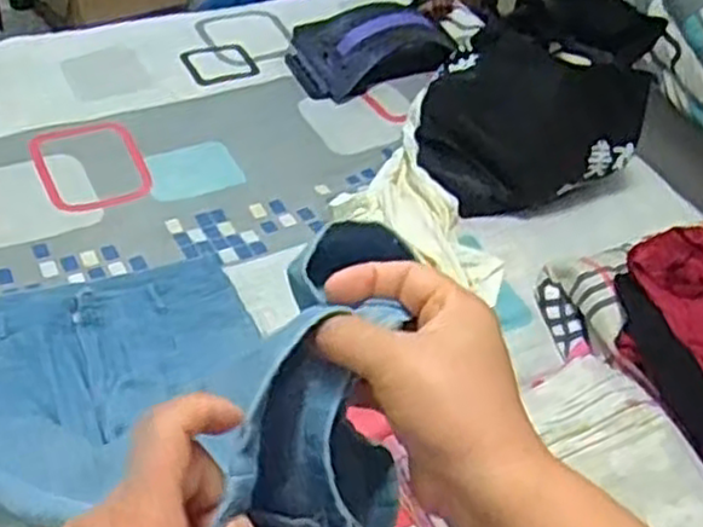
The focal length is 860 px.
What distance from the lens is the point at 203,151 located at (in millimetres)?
1518

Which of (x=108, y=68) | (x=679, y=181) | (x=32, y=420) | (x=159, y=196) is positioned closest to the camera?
(x=32, y=420)

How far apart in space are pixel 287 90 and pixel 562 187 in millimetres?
575

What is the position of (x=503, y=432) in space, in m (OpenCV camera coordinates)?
(0.058, 0.064, 0.328)

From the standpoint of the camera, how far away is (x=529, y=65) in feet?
4.320

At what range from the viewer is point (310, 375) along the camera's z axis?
38.2 cm

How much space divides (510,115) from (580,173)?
0.169m

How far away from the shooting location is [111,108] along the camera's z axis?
5.228 feet

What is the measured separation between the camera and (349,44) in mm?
1775

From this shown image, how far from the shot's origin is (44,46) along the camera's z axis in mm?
1679

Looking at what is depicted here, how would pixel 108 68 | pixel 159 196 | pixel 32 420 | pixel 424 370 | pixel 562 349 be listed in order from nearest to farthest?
pixel 424 370 → pixel 32 420 → pixel 562 349 → pixel 159 196 → pixel 108 68

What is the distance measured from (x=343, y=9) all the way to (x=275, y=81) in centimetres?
30.4

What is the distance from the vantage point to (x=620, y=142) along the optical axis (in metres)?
1.433

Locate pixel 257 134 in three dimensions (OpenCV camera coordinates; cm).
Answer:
(-17.4, -23.7, 158.5)

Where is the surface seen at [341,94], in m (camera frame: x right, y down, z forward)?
(-0.019, -0.330, 1.693)

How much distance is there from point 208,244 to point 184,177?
0.581 ft

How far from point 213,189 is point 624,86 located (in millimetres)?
683

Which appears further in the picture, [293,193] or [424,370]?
[293,193]

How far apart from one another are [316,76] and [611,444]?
99.8cm

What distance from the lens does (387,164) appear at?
4.868 ft

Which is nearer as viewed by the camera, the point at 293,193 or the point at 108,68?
the point at 293,193

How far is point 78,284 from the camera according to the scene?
4.054 feet

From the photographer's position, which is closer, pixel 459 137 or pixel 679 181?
pixel 459 137
